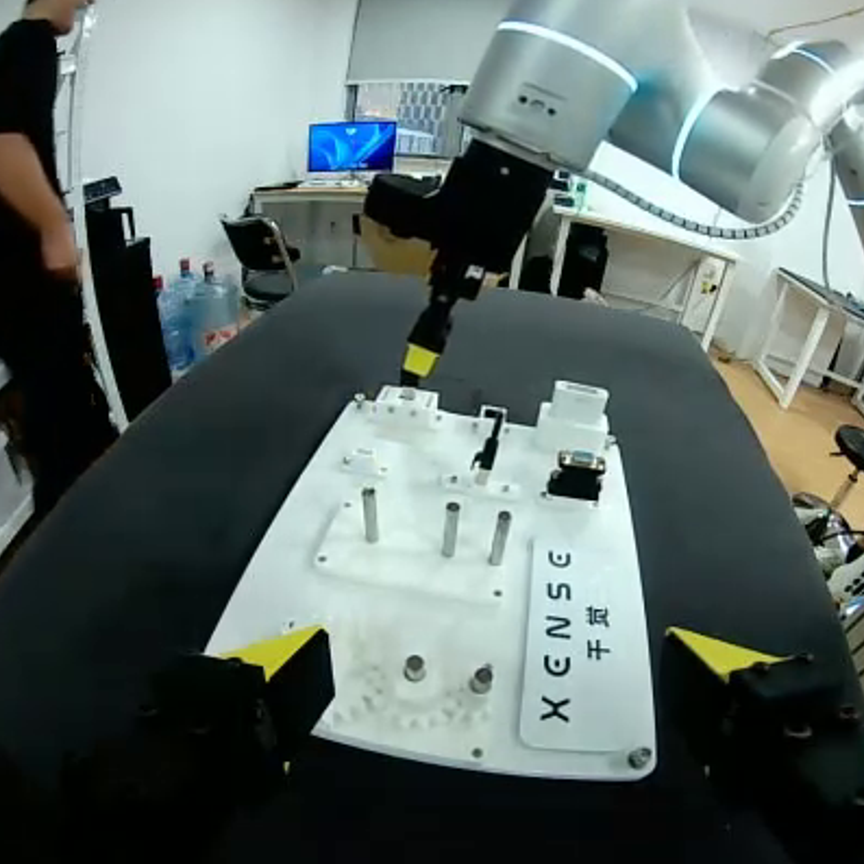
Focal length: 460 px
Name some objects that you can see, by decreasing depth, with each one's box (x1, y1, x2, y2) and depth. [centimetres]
- white desk: [509, 207, 738, 350]; 256.9 cm
- computer monitor: [307, 120, 398, 174]; 236.6 cm
- black office chair: [222, 215, 324, 311]; 108.7 cm
- white assembly board: [207, 383, 657, 781]; 25.6 cm

